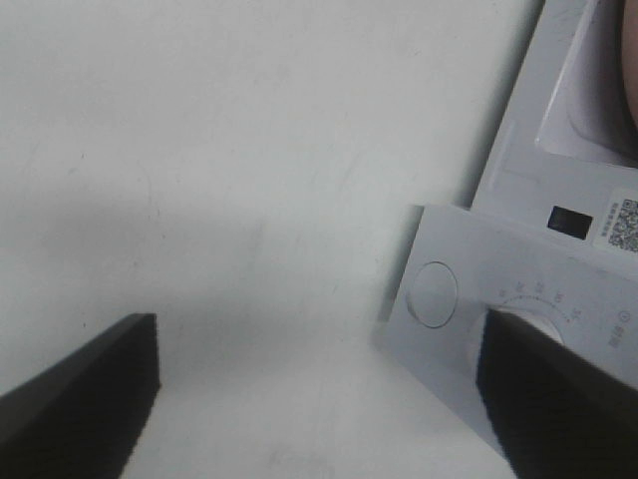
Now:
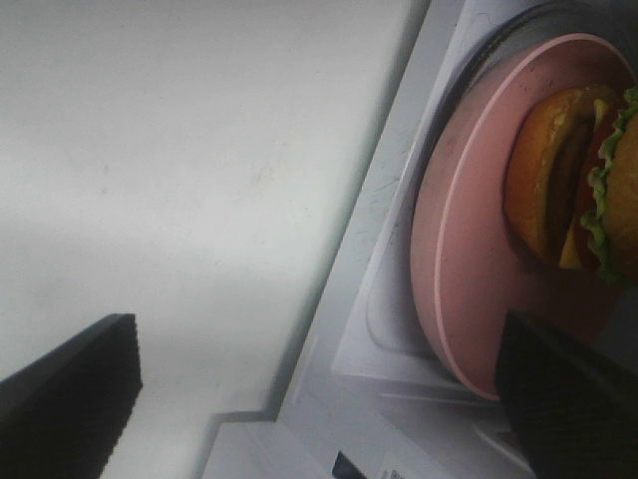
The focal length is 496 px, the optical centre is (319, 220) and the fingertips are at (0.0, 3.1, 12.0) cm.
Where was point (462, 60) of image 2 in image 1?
out of view
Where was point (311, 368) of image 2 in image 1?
[510, 148]
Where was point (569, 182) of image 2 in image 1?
out of view
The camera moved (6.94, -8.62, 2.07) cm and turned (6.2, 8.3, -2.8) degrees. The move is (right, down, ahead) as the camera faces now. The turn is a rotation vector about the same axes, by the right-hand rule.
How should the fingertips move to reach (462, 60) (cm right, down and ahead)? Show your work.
Match in image 1: out of view, so can't triangulate
Estimated depth: about 27.6 cm
Right of the camera = (x - centre x) * depth / focal length = (462 - 319) * 27.6 / 496 = 8.0 cm
Down from the camera = (y - centre y) * depth / focal length = (60 - 220) * 27.6 / 496 = -8.9 cm
Offset = (right, down, depth) - fingertips = (8.0, -8.9, 27.6) - (0.0, 3.1, 12.0) = (8.0, -12.0, 15.6) cm
Would the fingertips close on that exact spot? no
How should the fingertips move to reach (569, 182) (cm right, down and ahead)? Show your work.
Match in image 1: out of view, so can't triangulate
Estimated depth: about 27.8 cm
Right of the camera = (x - centre x) * depth / focal length = (569 - 319) * 27.8 / 496 = 14.0 cm
Down from the camera = (y - centre y) * depth / focal length = (182 - 220) * 27.8 / 496 = -2.1 cm
Offset = (right, down, depth) - fingertips = (14.0, -2.1, 27.8) - (0.0, 3.1, 12.0) = (14.0, -5.2, 15.8) cm
Would the fingertips close on that exact spot? no
